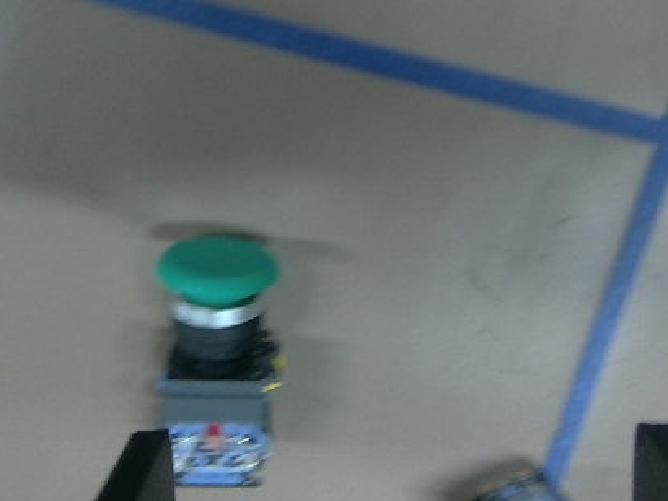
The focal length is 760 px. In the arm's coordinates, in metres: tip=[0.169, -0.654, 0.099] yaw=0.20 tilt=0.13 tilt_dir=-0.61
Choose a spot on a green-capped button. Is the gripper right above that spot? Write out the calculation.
Green-capped button: at (215, 272)
Going straight down, the gripper lands at: (348, 273)
Error right in the picture: about -0.043 m
Error up in the picture: about 0.013 m
Picture right, in the arm's axes = (cos(yaw), sin(yaw)) = (cos(0.20), sin(0.20)) = (0.980, 0.199)
Picture up, in the arm's axes = (-sin(yaw), cos(yaw)) = (-0.199, 0.980)
Move = error right * picture right + error up * picture up = -0.043 * (0.980, 0.199) + 0.013 * (-0.199, 0.980) = (-0.045, 0.004) m
Goal = tip + move = (0.169, -0.654) + (-0.045, 0.004) = (0.124, -0.650) m
Distance to move = sqrt((-0.045)^2 + 0.004^2) = 0.045 m
Lined up (within 0.02 m)? 0.045 >= 0.02, so no
